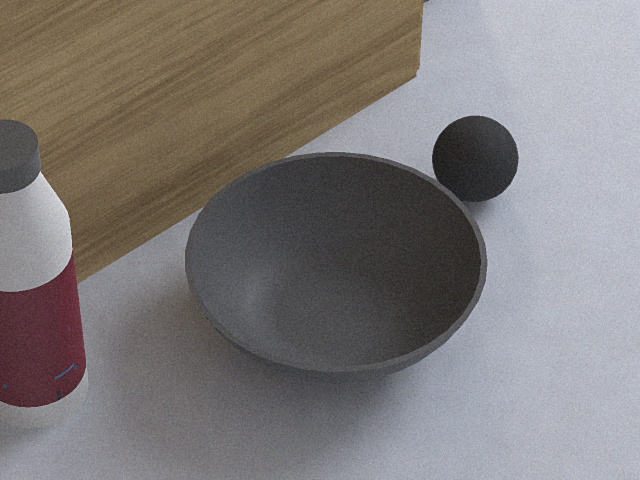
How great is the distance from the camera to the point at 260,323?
0.930 meters

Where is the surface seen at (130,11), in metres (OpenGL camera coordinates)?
(-0.083, 0.100, -0.869)

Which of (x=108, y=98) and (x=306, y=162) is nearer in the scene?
(x=108, y=98)

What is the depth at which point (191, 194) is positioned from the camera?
3.204ft

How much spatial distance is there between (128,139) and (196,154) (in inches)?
2.05

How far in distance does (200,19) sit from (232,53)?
0.036m

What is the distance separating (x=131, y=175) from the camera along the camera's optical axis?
93.5 centimetres

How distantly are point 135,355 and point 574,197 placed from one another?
0.781 feet

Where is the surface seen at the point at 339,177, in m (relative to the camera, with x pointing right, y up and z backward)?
(0.009, 0.030, -0.960)

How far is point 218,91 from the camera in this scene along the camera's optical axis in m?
0.945

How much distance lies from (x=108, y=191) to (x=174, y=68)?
0.067m

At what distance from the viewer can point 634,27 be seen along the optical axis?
108.9 centimetres

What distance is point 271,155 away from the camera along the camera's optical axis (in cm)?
100.6

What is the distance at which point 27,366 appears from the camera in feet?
2.824

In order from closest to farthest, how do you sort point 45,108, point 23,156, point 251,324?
point 23,156
point 45,108
point 251,324

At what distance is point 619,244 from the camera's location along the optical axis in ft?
3.196

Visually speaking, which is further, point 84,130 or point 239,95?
point 239,95
